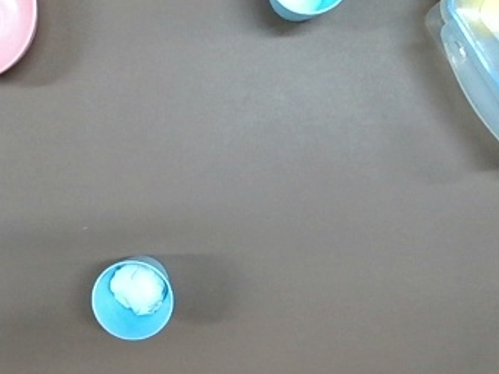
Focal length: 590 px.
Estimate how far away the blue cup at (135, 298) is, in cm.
58.3
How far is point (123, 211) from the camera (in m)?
0.62
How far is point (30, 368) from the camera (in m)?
0.65
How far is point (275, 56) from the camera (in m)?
0.58
